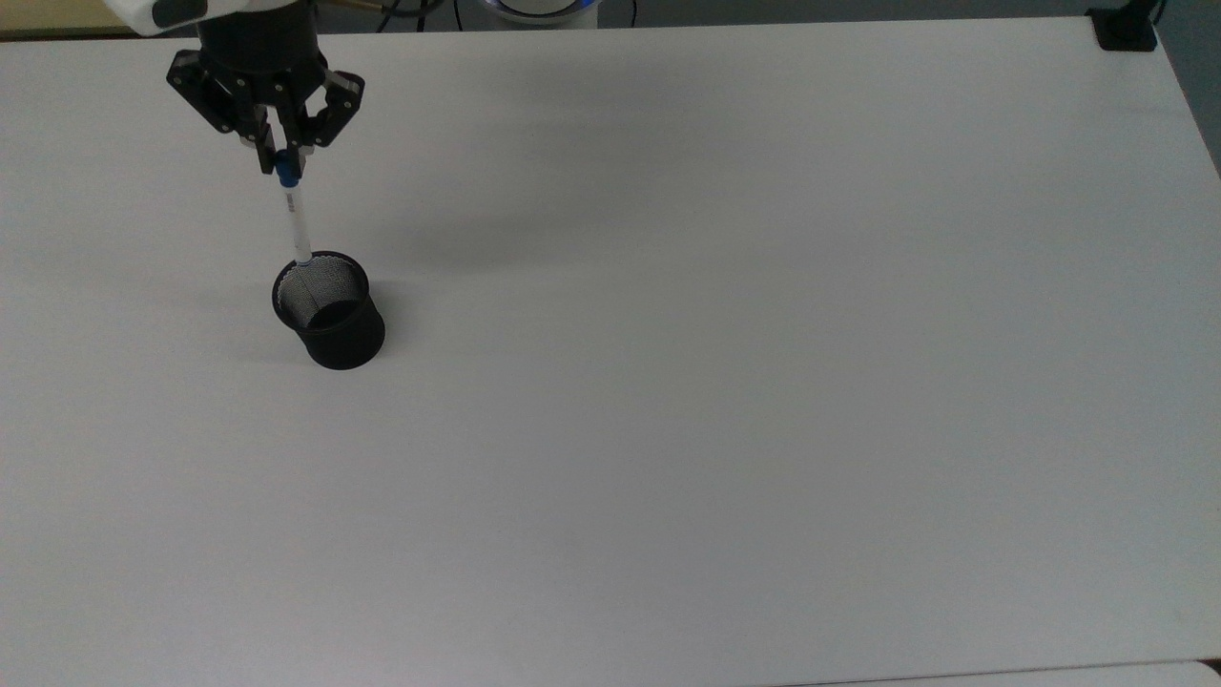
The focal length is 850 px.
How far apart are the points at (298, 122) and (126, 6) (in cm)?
16.6
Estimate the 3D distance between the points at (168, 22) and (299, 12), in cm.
8.2
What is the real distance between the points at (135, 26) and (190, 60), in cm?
12.2
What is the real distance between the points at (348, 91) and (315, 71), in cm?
2.8
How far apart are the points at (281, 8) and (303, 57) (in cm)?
4.0
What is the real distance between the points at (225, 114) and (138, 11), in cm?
16.2
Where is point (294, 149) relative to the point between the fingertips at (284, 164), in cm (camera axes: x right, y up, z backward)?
1.9, 0.5, 3.1
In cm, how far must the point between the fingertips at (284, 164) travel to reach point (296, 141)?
4.8
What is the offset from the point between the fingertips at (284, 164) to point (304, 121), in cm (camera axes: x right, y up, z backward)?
3.0, 2.4, 3.9
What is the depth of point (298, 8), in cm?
53.2
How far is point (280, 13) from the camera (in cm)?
52.7
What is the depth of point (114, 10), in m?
0.468
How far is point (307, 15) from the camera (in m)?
0.546
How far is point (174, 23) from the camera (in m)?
0.481
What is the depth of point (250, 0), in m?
0.499
